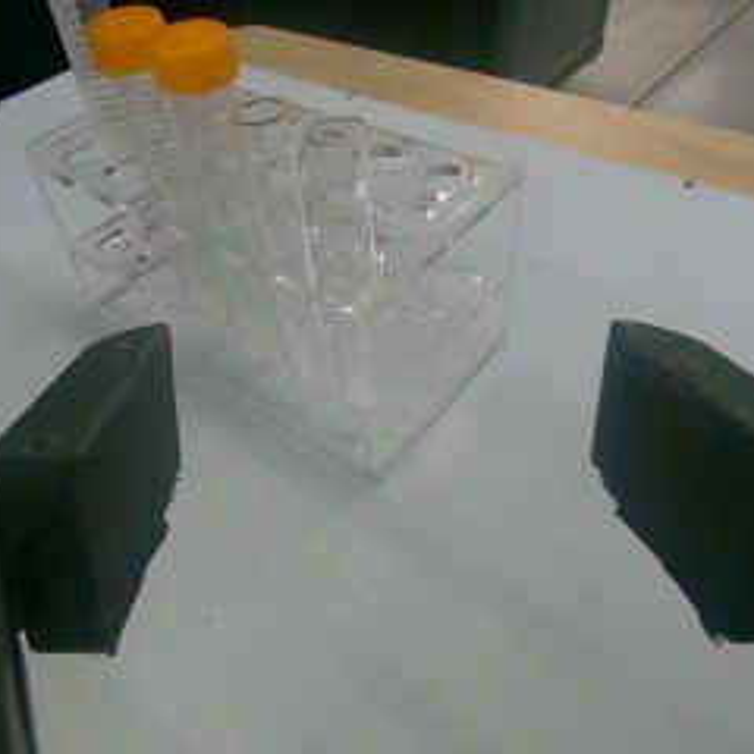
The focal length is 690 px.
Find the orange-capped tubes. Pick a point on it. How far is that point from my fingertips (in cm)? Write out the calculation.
Where the fingertips would meet: at (393, 416), depth ≈ 11.2 cm
Orange-capped tubes: at (161, 64), depth ≈ 16.6 cm
Ahead = object depth - fingertip depth = 16.6 - 11.2 = 5.4 cm
Right of the fingertips ≈ -5.2 cm
Down from the fingertips ≈ -8.3 cm
Distance = √(ahead² + right² + down²) = √(5.4² + (-5.2)² + (-8.3)²) = 11.2 cm
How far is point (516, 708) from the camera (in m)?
0.169
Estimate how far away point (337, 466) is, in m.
0.224
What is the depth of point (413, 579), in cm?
19.4
